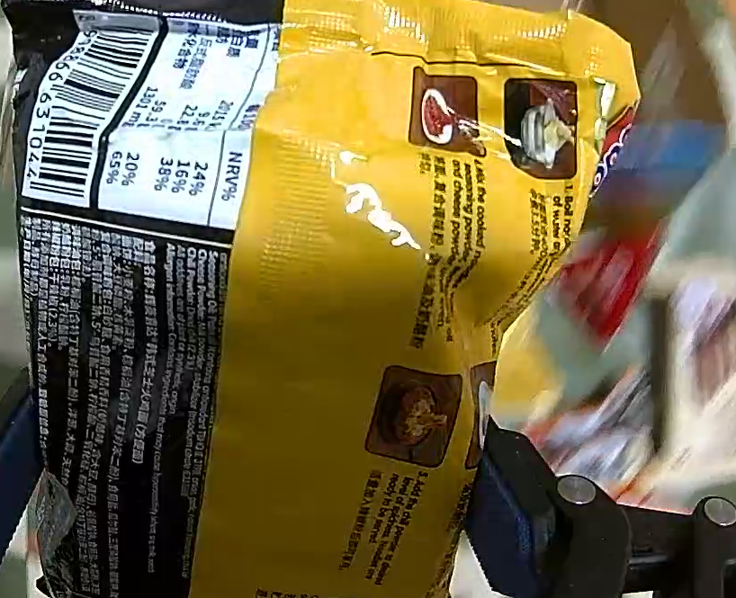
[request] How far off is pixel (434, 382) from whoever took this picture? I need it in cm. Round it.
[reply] 8 centimeters
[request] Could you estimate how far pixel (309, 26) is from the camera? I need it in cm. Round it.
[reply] 8 centimeters
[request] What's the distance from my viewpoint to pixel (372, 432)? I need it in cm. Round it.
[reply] 9 centimeters
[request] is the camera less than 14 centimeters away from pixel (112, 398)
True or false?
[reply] true
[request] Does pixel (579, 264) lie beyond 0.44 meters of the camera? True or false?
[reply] false
